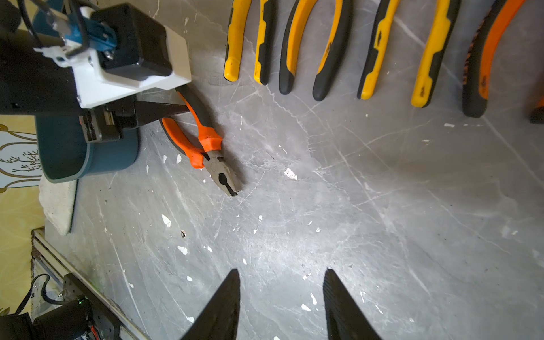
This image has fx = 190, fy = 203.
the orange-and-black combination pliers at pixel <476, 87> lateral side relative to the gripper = right
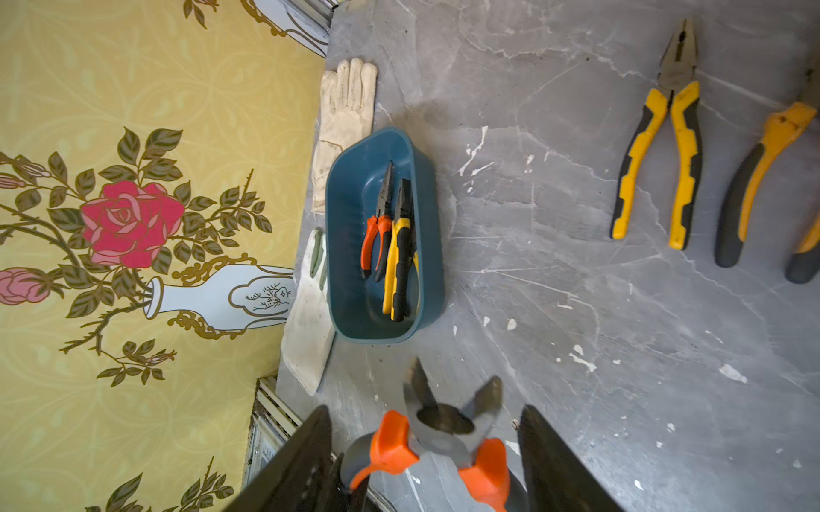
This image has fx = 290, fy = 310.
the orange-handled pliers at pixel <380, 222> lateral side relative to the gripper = left
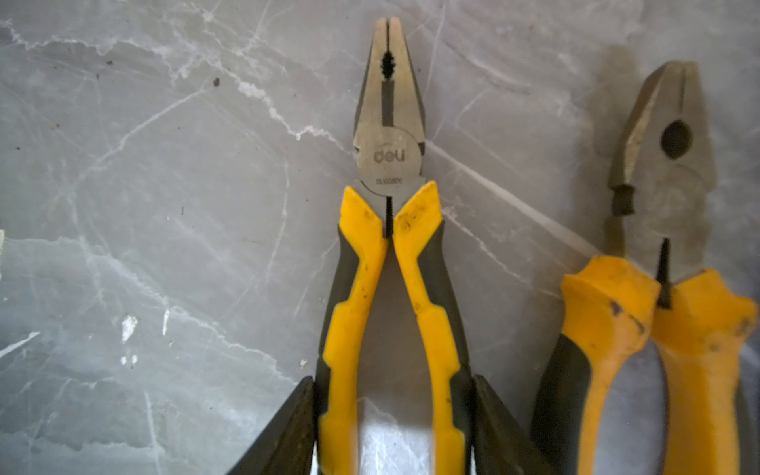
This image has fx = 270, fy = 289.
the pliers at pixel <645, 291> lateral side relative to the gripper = right
